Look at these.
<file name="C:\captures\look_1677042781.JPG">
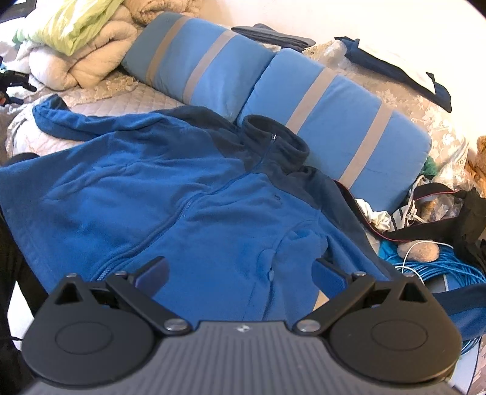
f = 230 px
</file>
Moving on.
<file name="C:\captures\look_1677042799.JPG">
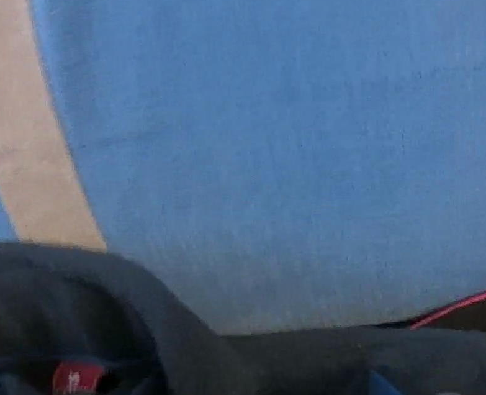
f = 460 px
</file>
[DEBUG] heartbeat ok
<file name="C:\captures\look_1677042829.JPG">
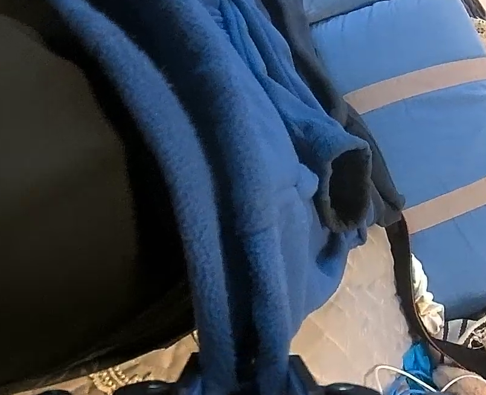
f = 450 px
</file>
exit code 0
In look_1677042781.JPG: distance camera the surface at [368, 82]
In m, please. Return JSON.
{"answer_m": 0.600}
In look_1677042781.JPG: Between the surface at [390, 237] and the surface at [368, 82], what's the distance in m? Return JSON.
{"answer_m": 0.519}
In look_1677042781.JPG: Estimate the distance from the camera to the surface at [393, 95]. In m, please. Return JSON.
{"answer_m": 0.574}
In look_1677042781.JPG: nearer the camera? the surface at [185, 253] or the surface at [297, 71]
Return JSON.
{"answer": "surface at [185, 253]"}
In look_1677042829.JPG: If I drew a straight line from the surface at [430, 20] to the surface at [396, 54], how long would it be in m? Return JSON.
{"answer_m": 0.109}
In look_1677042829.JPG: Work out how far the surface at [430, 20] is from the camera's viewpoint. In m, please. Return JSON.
{"answer_m": 0.739}
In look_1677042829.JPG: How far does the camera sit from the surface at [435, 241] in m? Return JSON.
{"answer_m": 0.686}
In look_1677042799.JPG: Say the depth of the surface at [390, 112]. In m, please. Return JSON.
{"answer_m": 0.146}
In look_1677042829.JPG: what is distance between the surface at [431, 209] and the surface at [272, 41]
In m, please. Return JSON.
{"answer_m": 0.425}
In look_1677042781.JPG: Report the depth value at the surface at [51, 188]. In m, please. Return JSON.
{"answer_m": 0.293}
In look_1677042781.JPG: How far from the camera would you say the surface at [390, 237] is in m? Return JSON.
{"answer_m": 0.531}
